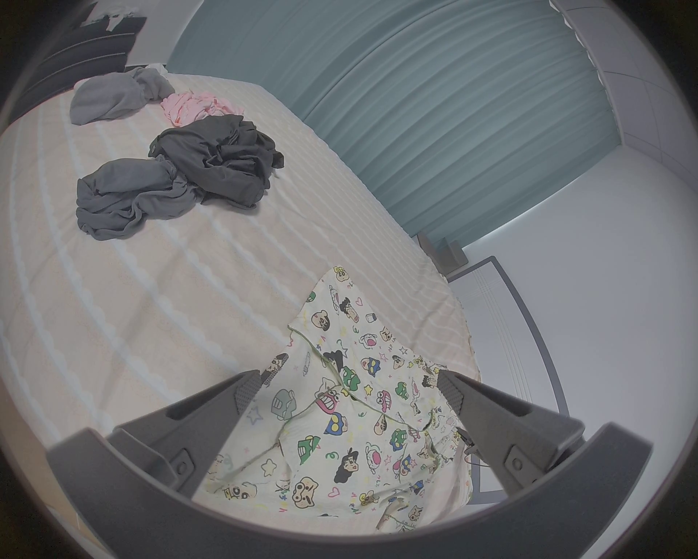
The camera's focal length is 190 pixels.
**Say the depth of pixel <284, 264>. (in meters)**
0.359 metres

**Camera distance of pixel <416, 147> (meters)?**
1.144 metres

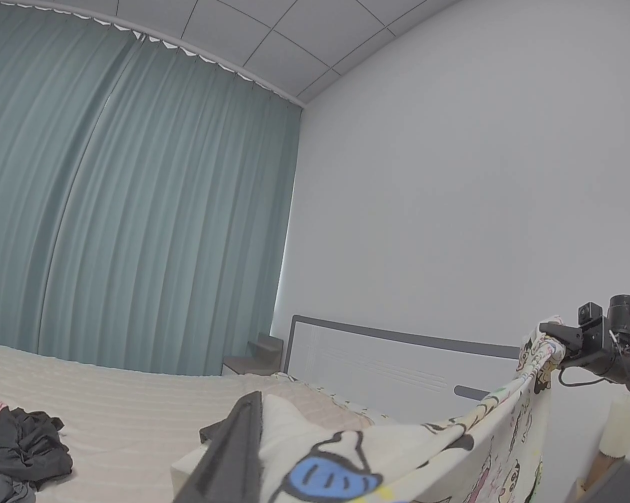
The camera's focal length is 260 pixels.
**Say the depth of pixel <226, 127>. (in meters)**
1.961 metres

**Camera distance of pixel <439, 98> (meters)?**
1.317 metres

